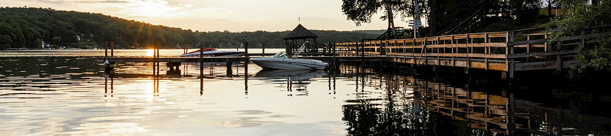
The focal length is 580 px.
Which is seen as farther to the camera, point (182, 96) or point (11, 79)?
point (11, 79)

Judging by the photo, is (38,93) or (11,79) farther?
(11,79)

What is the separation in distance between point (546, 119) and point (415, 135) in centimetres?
359

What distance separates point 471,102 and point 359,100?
318 cm

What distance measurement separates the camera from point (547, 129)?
1098 cm

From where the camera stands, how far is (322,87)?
22.9m

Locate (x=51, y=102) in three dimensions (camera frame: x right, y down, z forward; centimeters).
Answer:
(-726, 97, 1668)

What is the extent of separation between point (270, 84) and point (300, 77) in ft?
17.8

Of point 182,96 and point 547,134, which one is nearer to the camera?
point 547,134

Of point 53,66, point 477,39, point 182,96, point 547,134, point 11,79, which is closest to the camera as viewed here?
point 547,134

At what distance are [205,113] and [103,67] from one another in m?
34.0

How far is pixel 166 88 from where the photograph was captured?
74.9 ft

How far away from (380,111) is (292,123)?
9.19 ft

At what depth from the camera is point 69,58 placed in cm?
7881

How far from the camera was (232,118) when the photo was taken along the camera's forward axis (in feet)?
43.5

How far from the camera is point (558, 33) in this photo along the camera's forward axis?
18289mm

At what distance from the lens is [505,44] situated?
2091cm

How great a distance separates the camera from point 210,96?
18979 millimetres

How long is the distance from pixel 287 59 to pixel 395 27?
84.8ft

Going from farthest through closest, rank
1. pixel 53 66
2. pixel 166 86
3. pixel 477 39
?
pixel 53 66 > pixel 477 39 > pixel 166 86

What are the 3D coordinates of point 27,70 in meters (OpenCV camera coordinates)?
(-17.94, 0.19, 37.69)

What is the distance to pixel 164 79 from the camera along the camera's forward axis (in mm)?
29228

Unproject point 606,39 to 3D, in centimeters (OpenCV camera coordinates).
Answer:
(914, -86, 1776)
